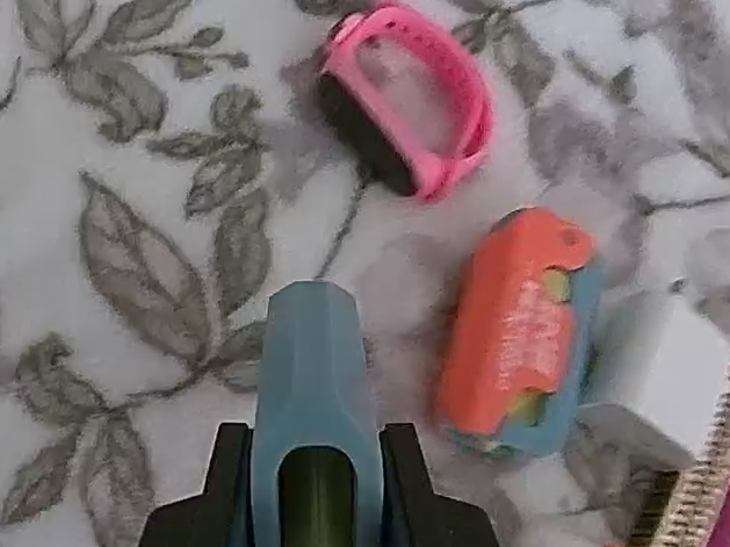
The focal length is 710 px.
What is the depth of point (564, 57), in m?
0.244
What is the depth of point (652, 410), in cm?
18.6
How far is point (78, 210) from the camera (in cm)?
19.3
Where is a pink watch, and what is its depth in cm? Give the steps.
Position in the image: (424, 174)
Opposite edges: (340, 21), (470, 173)
Apparent size = sqrt((470 - 340)**2 + (173 - 21)**2) = 200 px
True size ~ 6.2 cm
Distance from the camera = focal length * true size / apparent size = 710 * 6.2 / 200 = 22.0 cm
